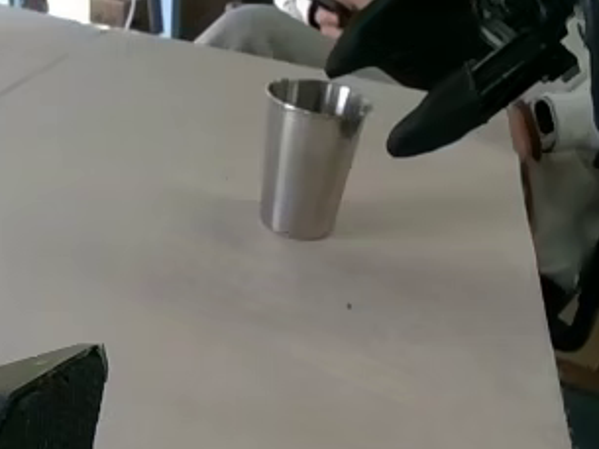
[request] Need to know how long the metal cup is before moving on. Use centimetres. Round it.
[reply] Approx. 9 cm.
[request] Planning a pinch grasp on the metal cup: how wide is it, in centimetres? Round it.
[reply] Approx. 4 cm.
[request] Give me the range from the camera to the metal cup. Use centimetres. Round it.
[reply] Approx. 38 cm.
